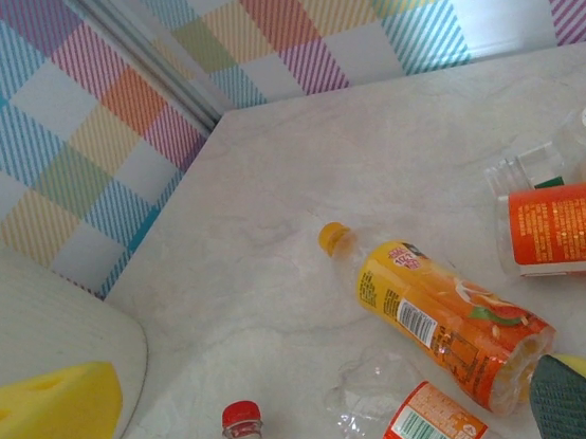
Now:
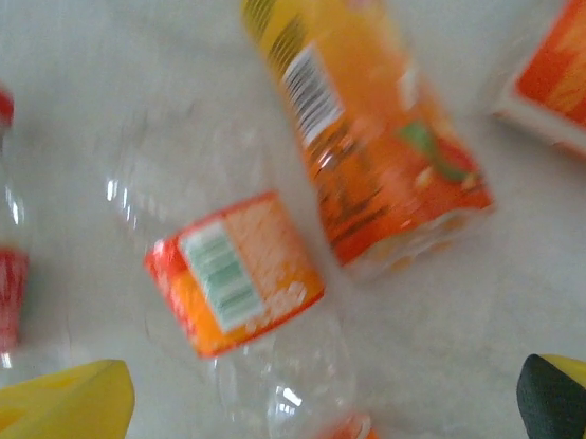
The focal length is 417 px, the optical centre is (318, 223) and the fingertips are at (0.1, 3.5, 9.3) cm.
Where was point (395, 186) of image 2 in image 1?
[484, 344]
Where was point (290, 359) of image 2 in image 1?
out of view
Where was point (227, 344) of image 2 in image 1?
out of view
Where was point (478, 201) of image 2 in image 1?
[536, 328]
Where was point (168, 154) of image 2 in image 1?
[363, 387]
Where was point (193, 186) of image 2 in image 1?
[384, 397]
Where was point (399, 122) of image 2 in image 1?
[467, 310]
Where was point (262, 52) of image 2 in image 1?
[379, 312]
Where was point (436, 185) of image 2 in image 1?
[503, 332]
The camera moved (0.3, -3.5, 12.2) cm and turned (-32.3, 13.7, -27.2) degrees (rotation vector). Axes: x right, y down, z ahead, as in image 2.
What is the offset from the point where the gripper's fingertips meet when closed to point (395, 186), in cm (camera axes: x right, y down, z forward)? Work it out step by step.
Match in image 1: (484, 344)
Lens distortion: small
With the camera's turn undone = (484, 344) rotated by (32.3, -13.7, 27.2) degrees = (361, 146)
Shift in y = 146 − 186 = -40 px
Pixels from centre = 146 − 223 = -77 px
Depth = (focal length × move down − pixels from centre × move ahead) / shift = (417 × (-3.5) − (-77) × 12.2) / (-40) = (-1459.5 − (-939.4)) / (-40) = -520.1 / (-40) = 13.0 cm
Right of the camera = (x − centre x) × depth / focal length = (395 − 318) × 13.0 / 417 = 2.4 cm
Down from the camera = (y − centre y) × depth / focal length = (186 − 223) × 13.0 / 417 = -1.2 cm
Offset = (right, down, depth) − fingertips = (2.4, -1.2, 13.0) − (0.1, 3.5, 9.3) = (2.3, -4.7, 3.7) cm
Between the fingers? no
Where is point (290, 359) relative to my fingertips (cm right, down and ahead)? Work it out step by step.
Match in image 1: out of view, so can't triangulate
Estimated depth ≈ 17.3 cm
Right of the camera = (x − centre x) × depth / focal length = (290 − 318) × 17.3 / 417 = -1.2 cm
Down from the camera = (y − centre y) × depth / focal length = (359 − 223) × 17.3 / 417 = 5.6 cm
Offset = (right, down, depth) − fingertips = (-1.2, 5.6, 17.3) − (0.1, 3.5, 9.3) = (-1.3, 2.1, 8.0) cm
Between the fingers? no
